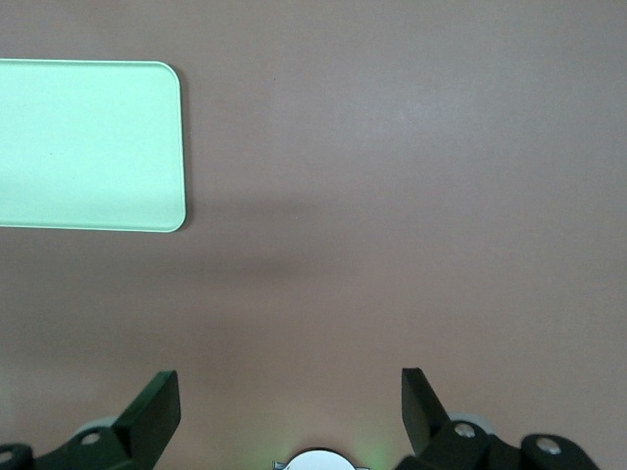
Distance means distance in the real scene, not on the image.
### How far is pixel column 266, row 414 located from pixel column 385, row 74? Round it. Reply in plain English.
The real-world distance between pixel column 266, row 414 and pixel column 385, row 74 is approximately 62 centimetres.

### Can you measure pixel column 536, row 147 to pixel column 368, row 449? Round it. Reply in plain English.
The distance from pixel column 536, row 147 to pixel column 368, row 449 is 61 centimetres.

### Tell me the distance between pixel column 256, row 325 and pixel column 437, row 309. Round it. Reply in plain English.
The 3D distance between pixel column 256, row 325 and pixel column 437, row 309 comes to 31 centimetres.

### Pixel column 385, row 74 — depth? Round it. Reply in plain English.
Looking through the camera, pixel column 385, row 74 is about 57 centimetres away.

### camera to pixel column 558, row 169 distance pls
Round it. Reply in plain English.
In this image, the depth of pixel column 558, row 169 is roughly 58 centimetres.

